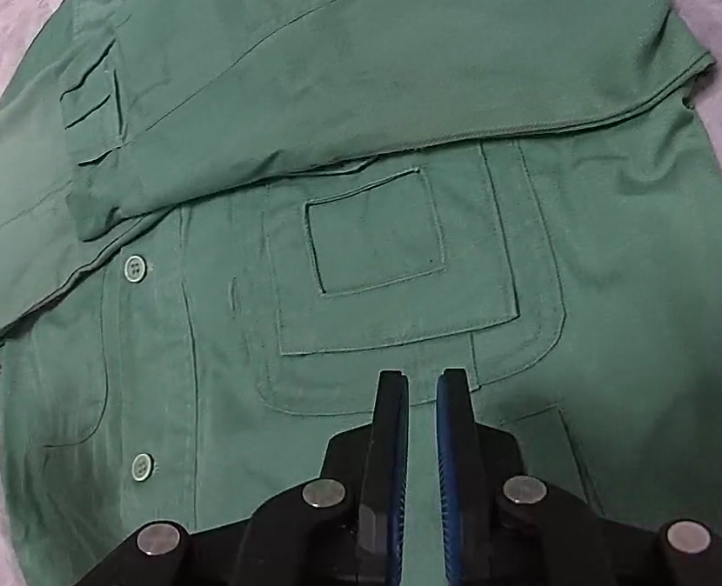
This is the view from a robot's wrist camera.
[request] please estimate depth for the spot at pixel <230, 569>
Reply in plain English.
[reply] 67 mm or so.
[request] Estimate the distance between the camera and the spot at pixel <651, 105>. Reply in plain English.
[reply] It's 152 mm away.
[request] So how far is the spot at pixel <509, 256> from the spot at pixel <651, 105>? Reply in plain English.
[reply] My estimate is 72 mm.
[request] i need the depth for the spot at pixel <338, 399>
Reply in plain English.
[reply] That's 204 mm.
